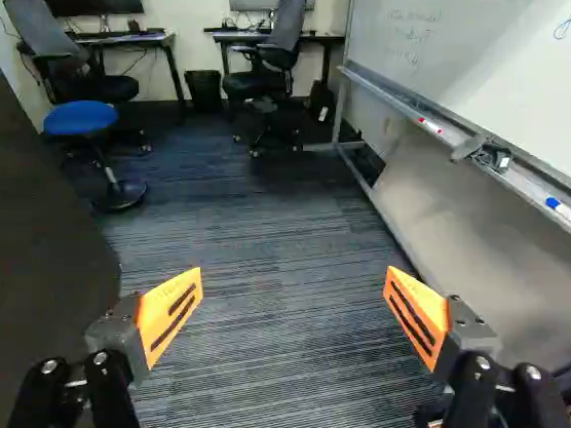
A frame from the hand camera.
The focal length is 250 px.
For the spot at (242, 269) versus the spot at (369, 234), closer to the camera is the spot at (242, 269).
For the spot at (543, 235) versus the spot at (127, 424), closer to the camera is the spot at (127, 424).
Depth-wise, of the spot at (313, 299) and the spot at (229, 76), the nearer is the spot at (313, 299).
